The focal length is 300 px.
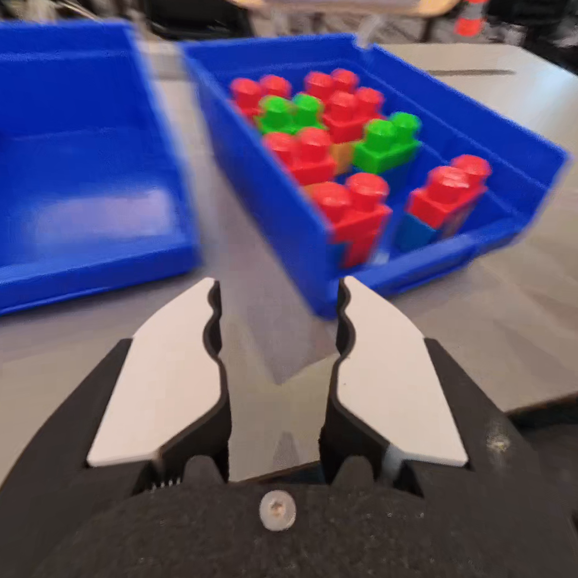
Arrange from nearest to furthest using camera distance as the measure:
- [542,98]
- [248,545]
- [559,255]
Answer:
1. [248,545]
2. [559,255]
3. [542,98]

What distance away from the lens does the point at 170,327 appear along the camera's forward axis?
9.4cm

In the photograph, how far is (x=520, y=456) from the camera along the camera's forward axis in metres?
0.060

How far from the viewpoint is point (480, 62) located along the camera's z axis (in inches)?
26.49

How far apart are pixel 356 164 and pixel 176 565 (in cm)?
32.4

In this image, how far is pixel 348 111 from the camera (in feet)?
1.027

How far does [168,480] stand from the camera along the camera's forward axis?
6.3cm

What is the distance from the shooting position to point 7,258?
0.253 m

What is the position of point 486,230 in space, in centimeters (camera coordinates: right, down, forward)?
(15.8, -4.7, 24.8)

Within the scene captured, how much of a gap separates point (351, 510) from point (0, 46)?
1.576ft

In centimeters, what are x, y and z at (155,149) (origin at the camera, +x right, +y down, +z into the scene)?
(-15.1, -15.6, 34.2)

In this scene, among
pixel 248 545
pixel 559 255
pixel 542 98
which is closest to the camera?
pixel 248 545

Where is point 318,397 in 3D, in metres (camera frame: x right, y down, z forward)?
(0.020, 0.076, 0.206)

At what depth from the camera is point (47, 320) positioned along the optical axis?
8.78 inches

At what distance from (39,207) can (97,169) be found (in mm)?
76

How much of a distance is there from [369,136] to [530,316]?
21.3cm

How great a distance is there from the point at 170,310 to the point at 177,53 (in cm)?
66.0

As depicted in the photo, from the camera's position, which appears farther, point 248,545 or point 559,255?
point 559,255

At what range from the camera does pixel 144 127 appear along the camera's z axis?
15.46 inches

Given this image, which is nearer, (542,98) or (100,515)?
(100,515)

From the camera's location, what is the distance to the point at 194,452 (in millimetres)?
66

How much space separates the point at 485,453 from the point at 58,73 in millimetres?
480
